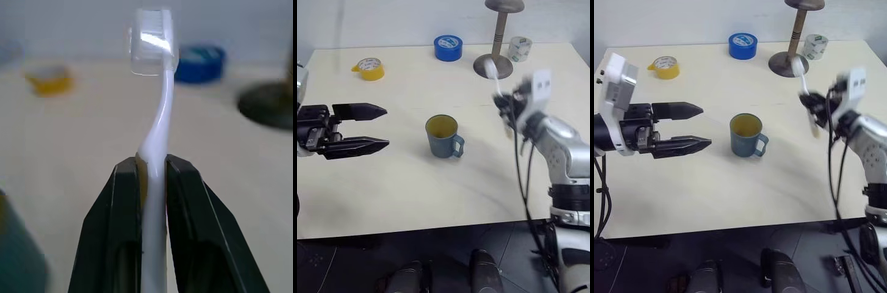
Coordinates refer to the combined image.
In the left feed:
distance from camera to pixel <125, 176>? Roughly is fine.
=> About 7 cm
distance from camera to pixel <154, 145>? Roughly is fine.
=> About 10 cm
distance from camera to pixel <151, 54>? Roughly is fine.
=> About 14 cm
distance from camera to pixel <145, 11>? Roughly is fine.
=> About 15 cm
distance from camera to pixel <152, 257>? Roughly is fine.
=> About 8 cm
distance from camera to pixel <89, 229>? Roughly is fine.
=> About 6 cm
